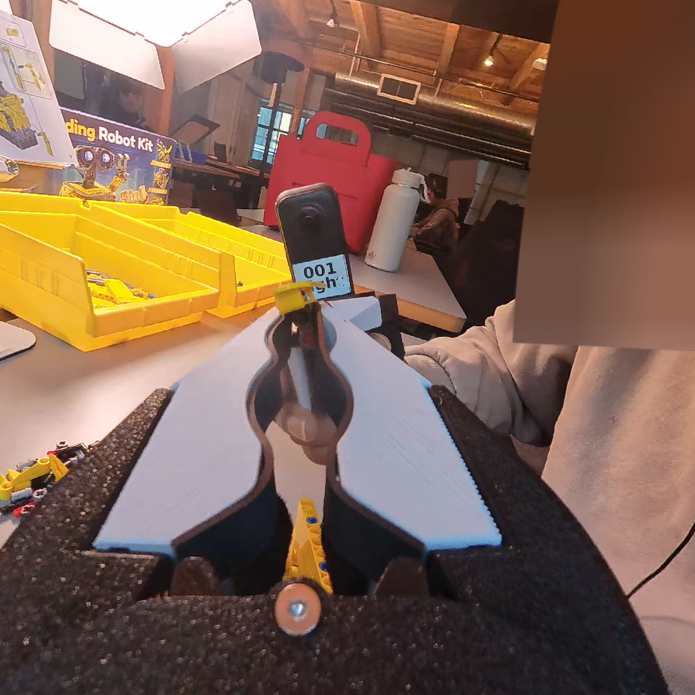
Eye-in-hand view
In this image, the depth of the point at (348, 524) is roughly 0.072 m.
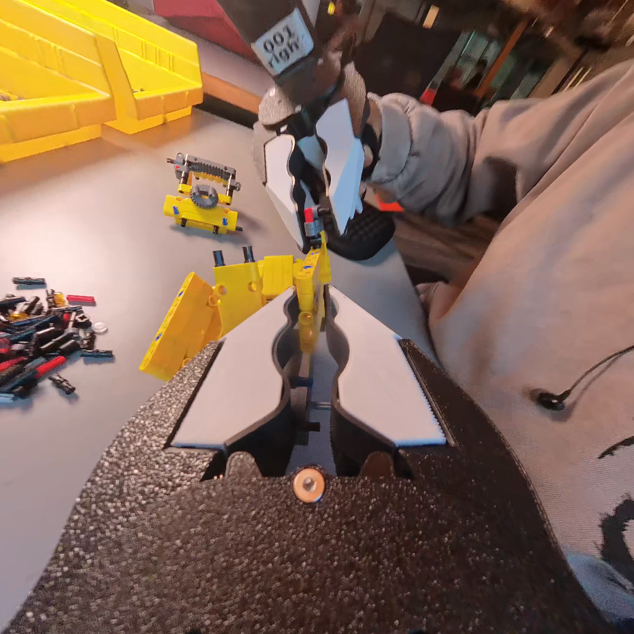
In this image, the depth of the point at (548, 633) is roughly 0.037 m.
